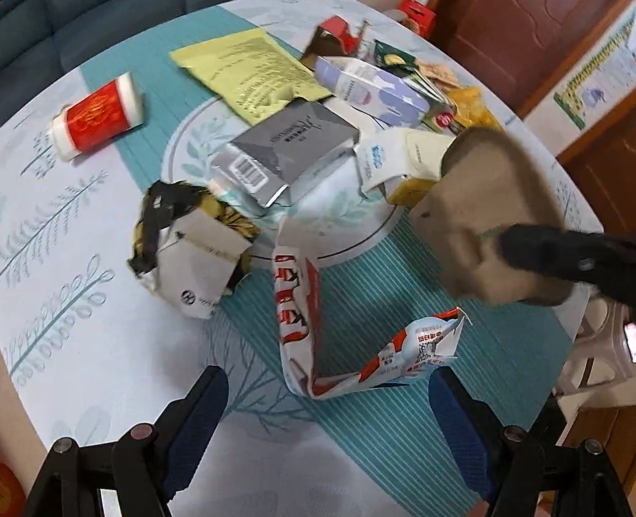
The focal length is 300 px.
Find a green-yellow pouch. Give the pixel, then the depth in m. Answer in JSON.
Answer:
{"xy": [247, 70], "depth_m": 0.234}

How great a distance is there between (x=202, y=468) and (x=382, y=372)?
0.126 m

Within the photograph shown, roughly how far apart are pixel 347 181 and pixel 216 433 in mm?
202

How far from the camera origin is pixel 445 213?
12.6 centimetres

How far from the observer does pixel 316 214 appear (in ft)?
0.717

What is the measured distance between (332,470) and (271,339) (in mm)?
93

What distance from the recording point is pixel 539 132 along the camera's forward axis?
4.403 feet

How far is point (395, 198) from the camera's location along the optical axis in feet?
0.736

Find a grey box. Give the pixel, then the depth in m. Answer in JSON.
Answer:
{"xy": [287, 150], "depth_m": 0.209}

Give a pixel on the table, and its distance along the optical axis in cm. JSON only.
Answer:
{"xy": [79, 332], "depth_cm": 15.7}

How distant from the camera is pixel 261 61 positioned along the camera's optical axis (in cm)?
24.3

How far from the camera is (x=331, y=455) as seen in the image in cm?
15.9

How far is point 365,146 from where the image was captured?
0.229 meters

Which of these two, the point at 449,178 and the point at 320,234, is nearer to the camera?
the point at 449,178

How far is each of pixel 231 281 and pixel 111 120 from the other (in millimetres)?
172

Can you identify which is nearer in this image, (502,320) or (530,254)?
(530,254)

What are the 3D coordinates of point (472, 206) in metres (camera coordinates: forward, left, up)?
(0.118, -0.066, 0.024)

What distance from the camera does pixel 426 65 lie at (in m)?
0.280

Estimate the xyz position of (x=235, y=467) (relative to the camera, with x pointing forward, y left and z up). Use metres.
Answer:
(0.147, 0.051, -0.124)

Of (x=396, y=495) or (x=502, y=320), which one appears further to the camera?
(x=502, y=320)
